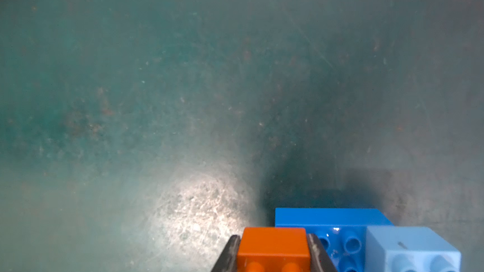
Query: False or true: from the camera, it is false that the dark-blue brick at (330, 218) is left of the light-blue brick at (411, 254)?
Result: false
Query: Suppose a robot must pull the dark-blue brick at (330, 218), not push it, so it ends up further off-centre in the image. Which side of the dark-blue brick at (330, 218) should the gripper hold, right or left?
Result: right
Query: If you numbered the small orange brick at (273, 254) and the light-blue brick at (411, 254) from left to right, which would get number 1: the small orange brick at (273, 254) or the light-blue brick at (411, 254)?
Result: the small orange brick
